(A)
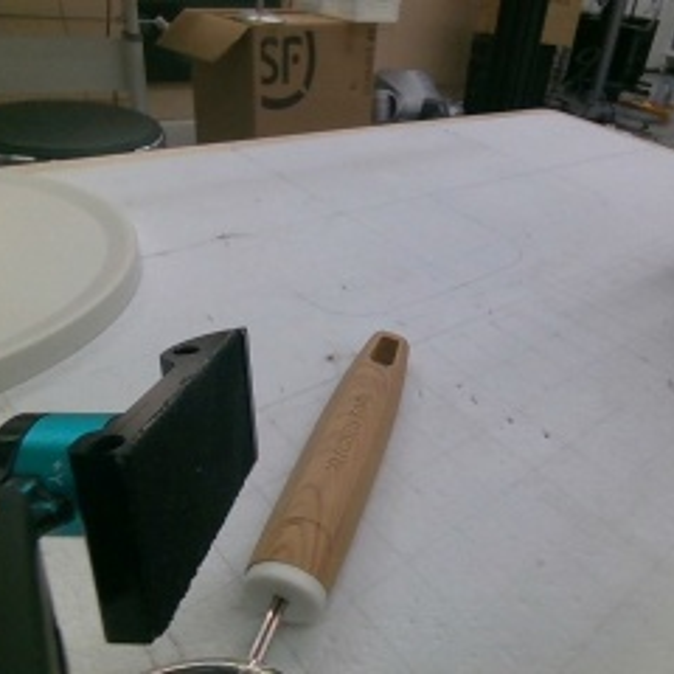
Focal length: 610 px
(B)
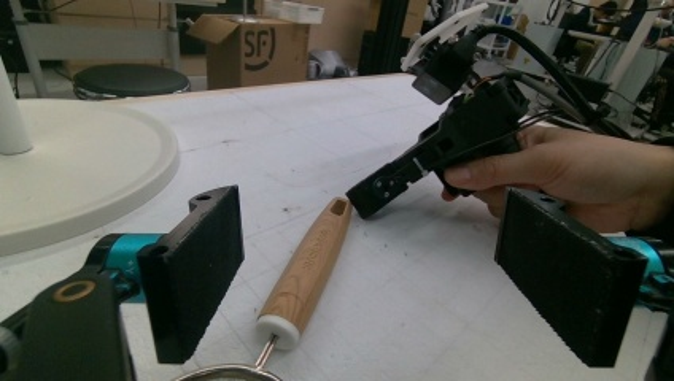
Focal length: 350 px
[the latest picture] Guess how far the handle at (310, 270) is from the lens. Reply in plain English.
Along the camera's viewing axis, the handle at (310, 270) is 18.0 cm out.
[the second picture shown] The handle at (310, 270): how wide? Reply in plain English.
The width of the handle at (310, 270) is 2.2 cm.
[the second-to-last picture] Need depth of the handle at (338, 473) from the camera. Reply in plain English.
The handle at (338, 473) has a depth from the camera of 17.4 cm.
